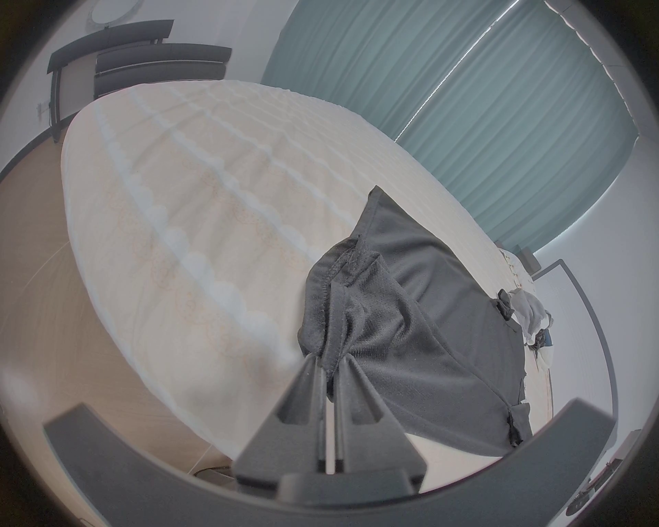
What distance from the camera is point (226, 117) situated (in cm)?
20.9

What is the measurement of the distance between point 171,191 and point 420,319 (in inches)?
9.72

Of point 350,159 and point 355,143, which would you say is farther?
point 355,143

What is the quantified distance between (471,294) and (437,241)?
0.122 meters

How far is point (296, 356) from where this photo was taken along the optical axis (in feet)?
0.340

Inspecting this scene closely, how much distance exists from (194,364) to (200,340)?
0.045 feet

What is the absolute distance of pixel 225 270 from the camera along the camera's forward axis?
10.9 cm

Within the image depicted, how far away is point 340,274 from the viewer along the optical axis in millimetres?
147

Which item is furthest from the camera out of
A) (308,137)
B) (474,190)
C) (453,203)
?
(474,190)

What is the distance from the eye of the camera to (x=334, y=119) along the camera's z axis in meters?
0.535

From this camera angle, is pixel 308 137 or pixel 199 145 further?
pixel 308 137

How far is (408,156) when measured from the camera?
92.5cm

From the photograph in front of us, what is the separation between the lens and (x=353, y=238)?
17.3 cm

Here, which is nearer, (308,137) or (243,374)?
(243,374)

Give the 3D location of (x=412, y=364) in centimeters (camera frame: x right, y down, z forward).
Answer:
(7.7, 9.2, 14.2)

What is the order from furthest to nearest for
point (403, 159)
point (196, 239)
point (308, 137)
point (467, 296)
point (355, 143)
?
point (403, 159) → point (355, 143) → point (308, 137) → point (467, 296) → point (196, 239)

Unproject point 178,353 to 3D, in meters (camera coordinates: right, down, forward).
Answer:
(-0.081, 0.049, 0.074)

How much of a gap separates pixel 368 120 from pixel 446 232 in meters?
1.443

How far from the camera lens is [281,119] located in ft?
0.990

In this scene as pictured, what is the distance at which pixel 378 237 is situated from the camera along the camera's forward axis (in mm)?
207

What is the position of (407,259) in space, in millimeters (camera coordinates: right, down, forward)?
(101, -6, 214)

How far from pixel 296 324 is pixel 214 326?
0.051m

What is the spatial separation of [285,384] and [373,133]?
101.3cm
